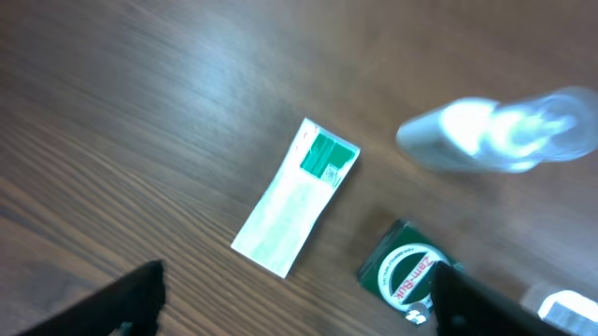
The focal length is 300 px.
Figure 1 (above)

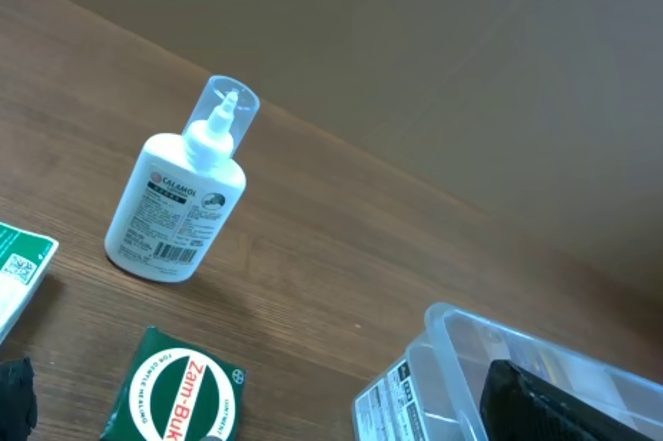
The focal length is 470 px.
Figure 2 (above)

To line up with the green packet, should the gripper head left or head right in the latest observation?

Left.

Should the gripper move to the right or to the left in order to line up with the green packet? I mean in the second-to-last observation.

Right.

